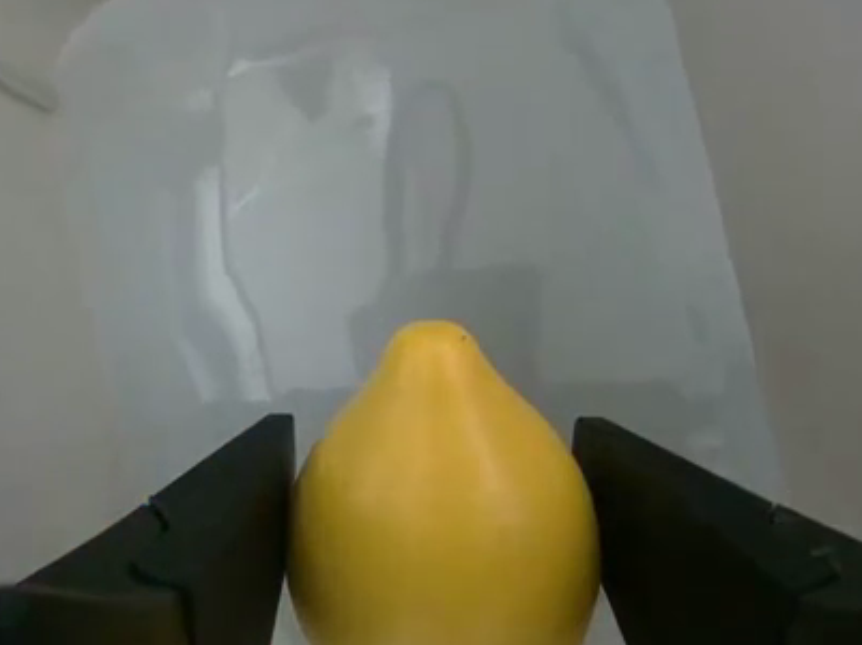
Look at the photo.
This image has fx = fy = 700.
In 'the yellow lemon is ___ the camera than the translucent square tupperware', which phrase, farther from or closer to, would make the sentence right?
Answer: Closer to.
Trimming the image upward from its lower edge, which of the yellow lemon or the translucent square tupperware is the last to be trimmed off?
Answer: The translucent square tupperware.
